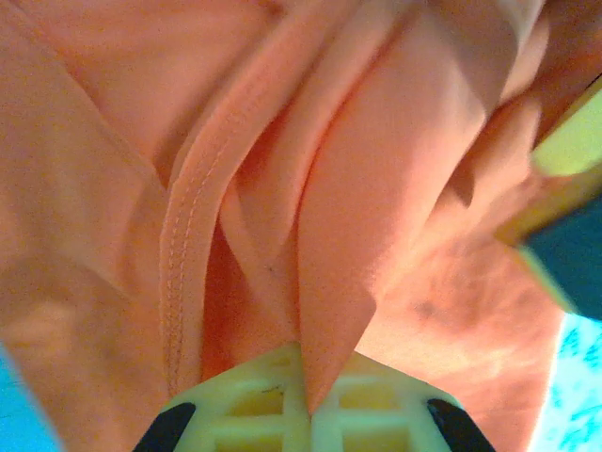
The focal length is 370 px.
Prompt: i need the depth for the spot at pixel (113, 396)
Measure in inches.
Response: 6.7 inches.

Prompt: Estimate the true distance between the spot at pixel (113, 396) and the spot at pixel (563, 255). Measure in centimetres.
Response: 19.3 centimetres.

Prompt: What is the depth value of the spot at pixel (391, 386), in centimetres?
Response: 6.9 centimetres.

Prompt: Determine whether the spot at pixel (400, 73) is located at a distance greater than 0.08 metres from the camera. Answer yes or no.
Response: Yes.

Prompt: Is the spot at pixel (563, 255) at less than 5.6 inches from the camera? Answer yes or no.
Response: Yes.

